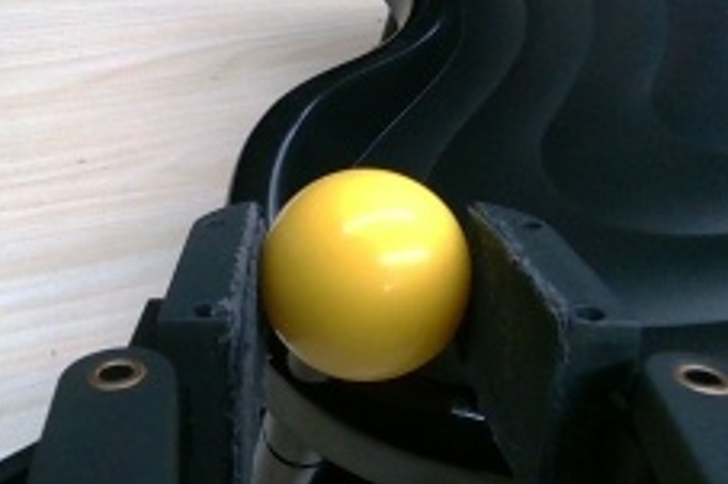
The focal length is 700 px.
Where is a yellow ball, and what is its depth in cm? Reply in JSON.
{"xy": [364, 248], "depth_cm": 9.2}
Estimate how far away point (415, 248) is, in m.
0.093
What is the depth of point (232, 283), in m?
0.082
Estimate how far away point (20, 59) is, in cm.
33.1
